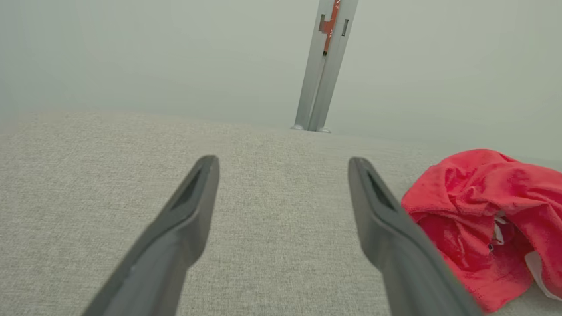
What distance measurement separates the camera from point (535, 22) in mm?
726

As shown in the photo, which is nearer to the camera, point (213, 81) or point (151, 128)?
point (151, 128)

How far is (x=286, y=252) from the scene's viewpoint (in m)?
0.264

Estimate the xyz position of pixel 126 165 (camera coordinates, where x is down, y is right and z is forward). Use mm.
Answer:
(8, -158, 330)

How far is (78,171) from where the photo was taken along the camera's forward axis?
0.312 metres

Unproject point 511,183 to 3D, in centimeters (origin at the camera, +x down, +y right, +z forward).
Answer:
(2.0, 18.4, 25.9)

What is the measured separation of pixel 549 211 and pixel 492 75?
669 mm

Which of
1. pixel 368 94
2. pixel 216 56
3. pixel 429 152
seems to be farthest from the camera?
pixel 368 94

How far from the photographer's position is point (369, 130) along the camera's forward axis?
0.832 meters

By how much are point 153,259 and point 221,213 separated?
0.223 metres

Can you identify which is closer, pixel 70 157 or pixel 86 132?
pixel 70 157

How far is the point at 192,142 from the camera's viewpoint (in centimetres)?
39.2

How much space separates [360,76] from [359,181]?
0.713m

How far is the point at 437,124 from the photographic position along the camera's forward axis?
0.841 metres

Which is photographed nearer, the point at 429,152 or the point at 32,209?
the point at 32,209

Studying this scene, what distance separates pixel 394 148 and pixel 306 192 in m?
0.204

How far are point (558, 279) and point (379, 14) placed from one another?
0.600 metres

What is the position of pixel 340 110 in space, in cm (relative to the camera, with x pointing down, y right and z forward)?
(-11.8, 14.7, 79.9)

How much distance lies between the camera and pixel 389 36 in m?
0.715

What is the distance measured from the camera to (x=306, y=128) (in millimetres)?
818

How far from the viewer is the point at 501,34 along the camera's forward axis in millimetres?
733

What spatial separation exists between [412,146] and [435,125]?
39.9 centimetres

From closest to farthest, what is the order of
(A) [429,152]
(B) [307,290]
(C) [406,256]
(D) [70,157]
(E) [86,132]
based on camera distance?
(C) [406,256] < (B) [307,290] < (D) [70,157] < (E) [86,132] < (A) [429,152]
